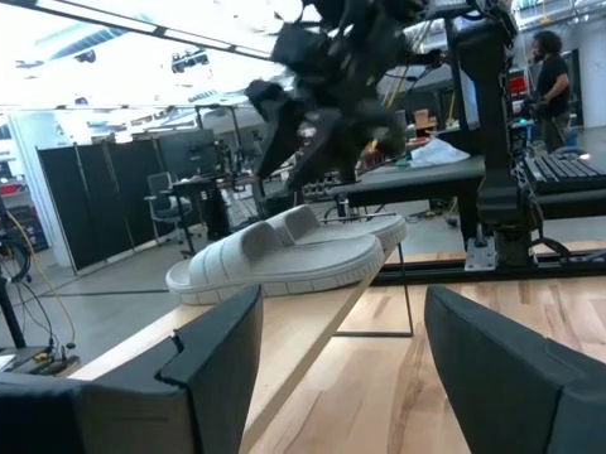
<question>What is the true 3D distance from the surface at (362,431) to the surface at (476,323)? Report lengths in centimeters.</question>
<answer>approx 36.5 cm</answer>
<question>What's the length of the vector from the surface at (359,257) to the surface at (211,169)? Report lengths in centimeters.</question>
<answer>Around 388.9 cm.</answer>
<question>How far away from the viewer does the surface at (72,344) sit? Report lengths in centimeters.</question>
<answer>Roughly 288.0 cm.</answer>
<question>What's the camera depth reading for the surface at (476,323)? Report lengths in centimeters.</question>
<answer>The depth is 8.0 cm.</answer>
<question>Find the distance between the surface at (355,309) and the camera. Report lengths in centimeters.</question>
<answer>I'd estimate 67.6 cm.</answer>
